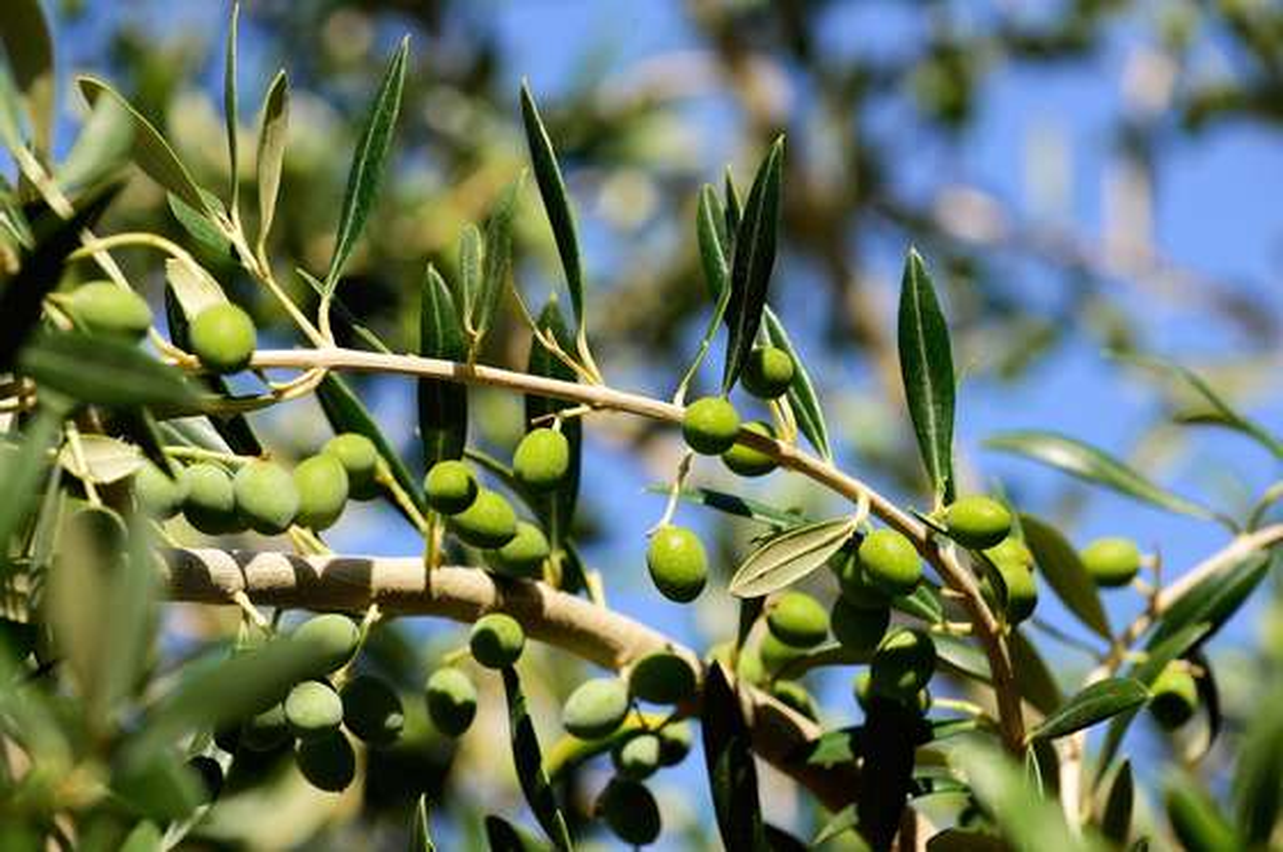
Which is the longer object end to end, the cluster of green olives near (264, 491) or the single olive near (677, 562)? cluster of green olives
Is the green leaf near (926, 374)'s width under 1 in? True or false? true
